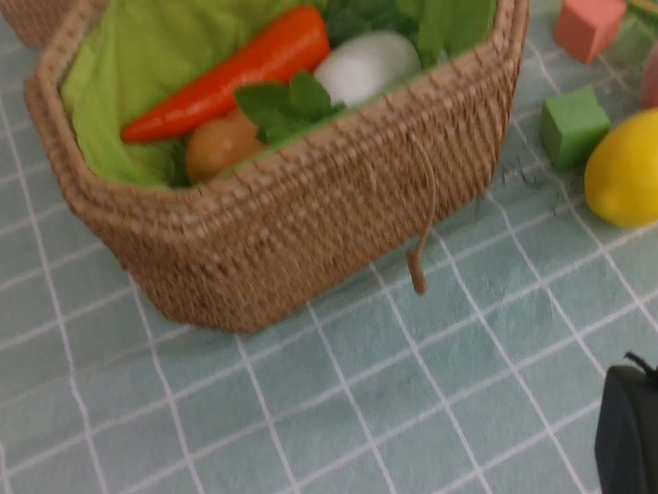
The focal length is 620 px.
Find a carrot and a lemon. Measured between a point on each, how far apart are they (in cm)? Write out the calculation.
Carrot: at (288, 46), depth ≈ 38.9 cm
Lemon: at (645, 167), depth ≈ 37.6 cm
Gap across the image ≈ 23.1 cm
Depth gap = 38.9 - 37.6 = 1.3 cm
Distance = √(gap across the image² + depth gap²) = √(23.1² + 1.3²) = 23.1 cm
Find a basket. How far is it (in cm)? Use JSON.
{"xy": [234, 248], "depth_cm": 31.1}
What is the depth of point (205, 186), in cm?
28.9
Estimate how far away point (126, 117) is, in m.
0.372
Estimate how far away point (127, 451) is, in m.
0.361
